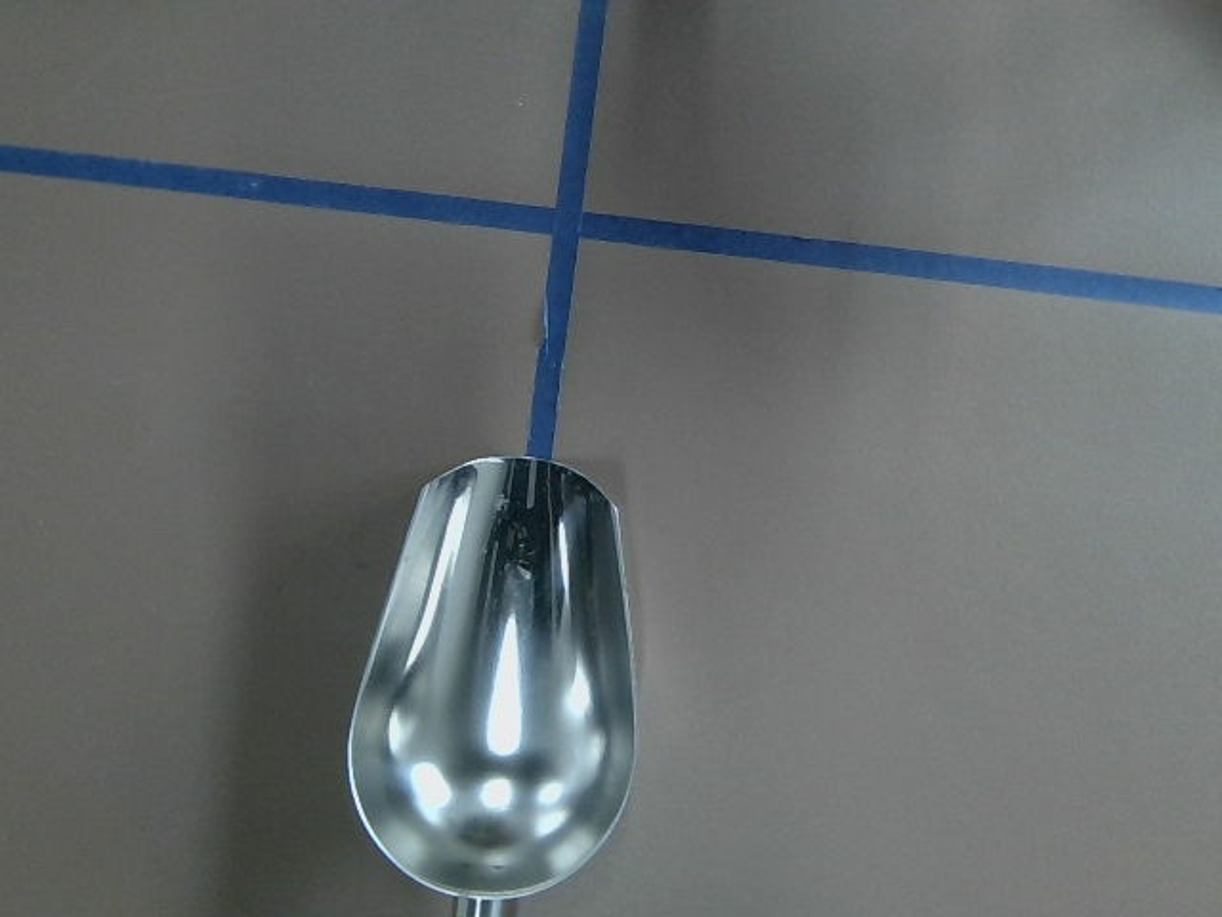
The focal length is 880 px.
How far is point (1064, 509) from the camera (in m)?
0.33
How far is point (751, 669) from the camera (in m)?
0.34
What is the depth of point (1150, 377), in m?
0.33
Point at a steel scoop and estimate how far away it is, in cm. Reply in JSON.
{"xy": [493, 717], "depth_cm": 31.2}
